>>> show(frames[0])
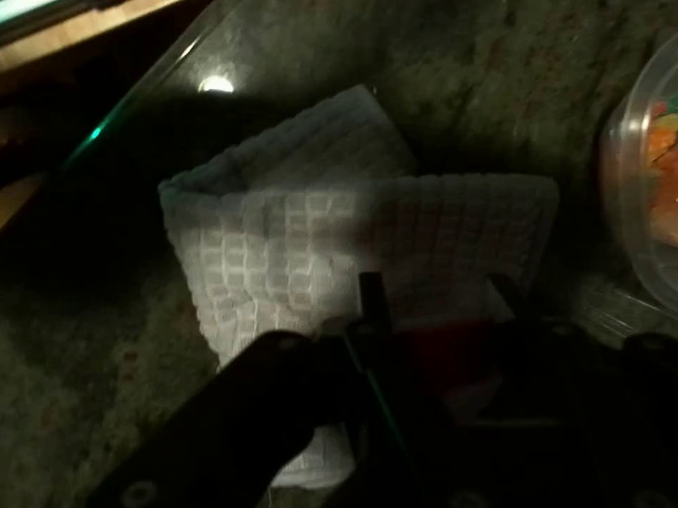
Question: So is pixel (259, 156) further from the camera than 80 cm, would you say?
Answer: nope

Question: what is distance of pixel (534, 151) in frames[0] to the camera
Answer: about 36.3 cm

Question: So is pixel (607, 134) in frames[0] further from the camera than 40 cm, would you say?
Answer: nope

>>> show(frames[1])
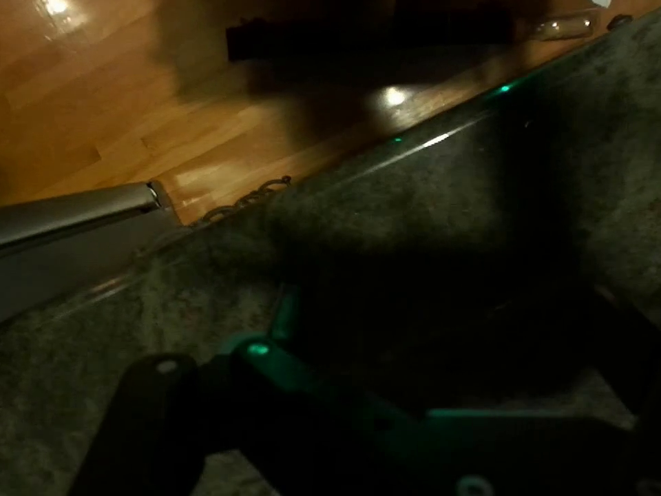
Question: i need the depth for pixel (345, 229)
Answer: about 39.6 cm

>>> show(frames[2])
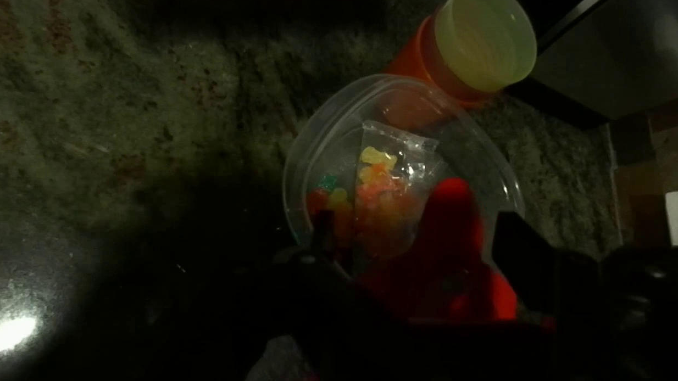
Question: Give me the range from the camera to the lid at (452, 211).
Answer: about 20.7 cm

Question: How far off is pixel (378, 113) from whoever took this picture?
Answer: about 29.8 cm

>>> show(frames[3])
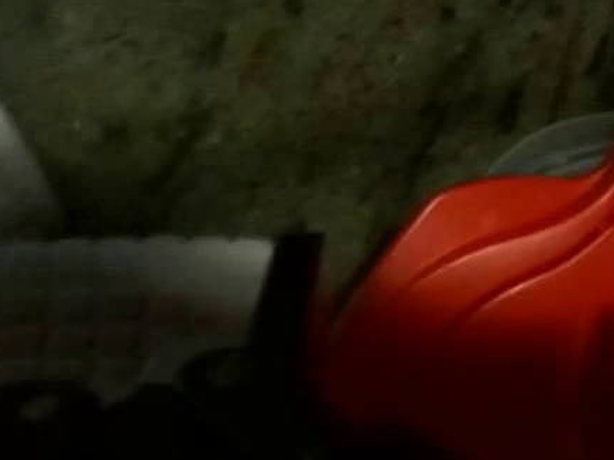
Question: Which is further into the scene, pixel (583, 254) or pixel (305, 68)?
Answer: pixel (305, 68)

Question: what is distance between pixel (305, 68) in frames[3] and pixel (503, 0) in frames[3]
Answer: about 9.0 cm

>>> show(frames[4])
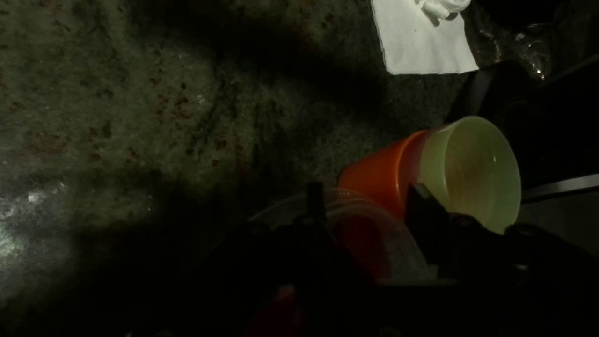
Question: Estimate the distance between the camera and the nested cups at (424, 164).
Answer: about 20.3 cm

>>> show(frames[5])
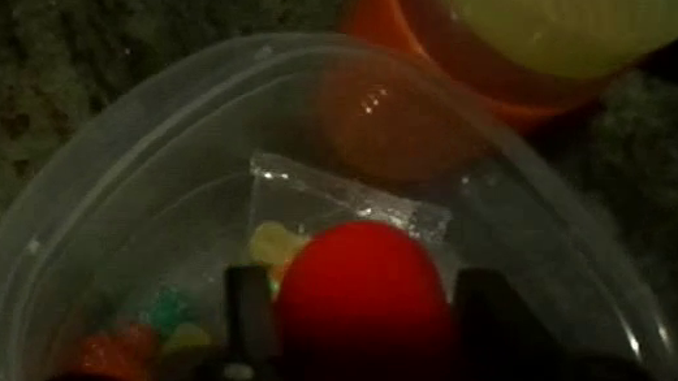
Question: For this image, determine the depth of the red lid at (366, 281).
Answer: about 17.4 cm

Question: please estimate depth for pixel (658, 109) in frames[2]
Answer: about 45.4 cm

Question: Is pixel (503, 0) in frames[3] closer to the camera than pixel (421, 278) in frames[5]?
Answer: nope

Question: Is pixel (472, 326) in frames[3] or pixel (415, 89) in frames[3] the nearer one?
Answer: pixel (472, 326) in frames[3]

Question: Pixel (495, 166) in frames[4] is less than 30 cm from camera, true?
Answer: yep

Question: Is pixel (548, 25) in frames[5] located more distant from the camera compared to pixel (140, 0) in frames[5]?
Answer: nope

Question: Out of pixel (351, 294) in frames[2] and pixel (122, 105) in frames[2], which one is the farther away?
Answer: pixel (122, 105) in frames[2]

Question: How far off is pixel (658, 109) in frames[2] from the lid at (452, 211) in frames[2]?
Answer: about 40.4 cm

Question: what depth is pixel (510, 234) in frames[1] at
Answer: about 38.5 cm

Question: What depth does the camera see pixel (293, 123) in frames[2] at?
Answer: about 32.6 cm

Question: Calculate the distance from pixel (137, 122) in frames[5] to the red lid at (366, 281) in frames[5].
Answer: about 8.3 cm

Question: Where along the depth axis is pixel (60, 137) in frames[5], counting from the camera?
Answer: about 30.4 cm

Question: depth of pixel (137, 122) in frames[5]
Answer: about 22.8 cm

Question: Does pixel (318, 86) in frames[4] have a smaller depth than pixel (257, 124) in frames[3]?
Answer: yep

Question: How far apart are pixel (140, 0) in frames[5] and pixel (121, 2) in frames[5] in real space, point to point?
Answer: about 0.7 cm

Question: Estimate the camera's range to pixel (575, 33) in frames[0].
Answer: about 34.8 cm

